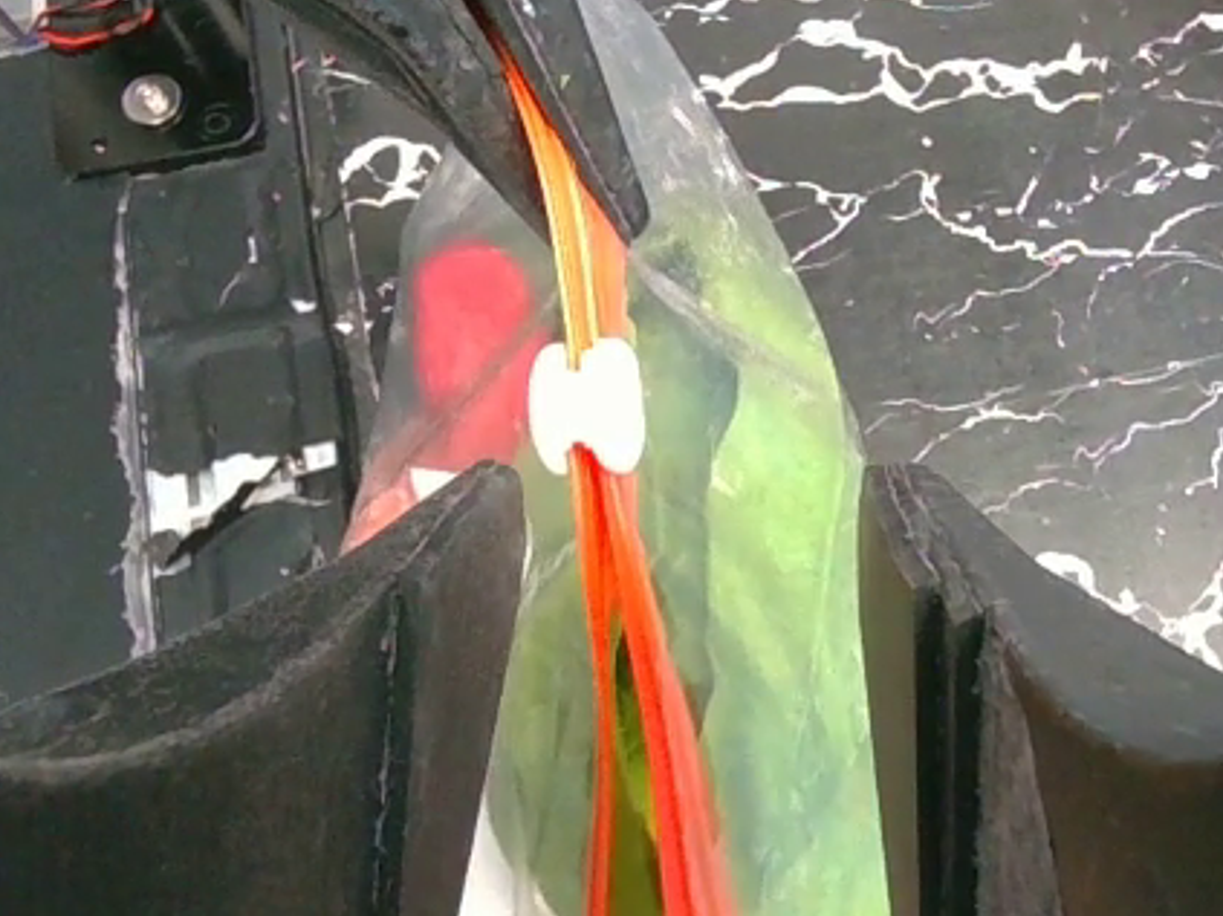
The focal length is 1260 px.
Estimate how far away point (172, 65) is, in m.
0.446
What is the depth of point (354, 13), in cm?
13.8
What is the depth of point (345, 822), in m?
0.082
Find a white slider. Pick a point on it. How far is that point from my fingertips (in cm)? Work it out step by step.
Where the fingertips would meet: at (686, 484), depth: about 14.9 cm
White slider: at (579, 400), depth: about 14.6 cm
Forward = object depth - fingertip depth = 14.6 - 14.9 = -0.3 cm
Right of the fingertips: about -1.2 cm
Down from the fingertips: about -1.0 cm
Distance = sqrt(forward^2 + right^2 + down^2) = sqrt((-0.3)^2 + (-1.2)^2 + (-1.0)^2) = 1.6 cm
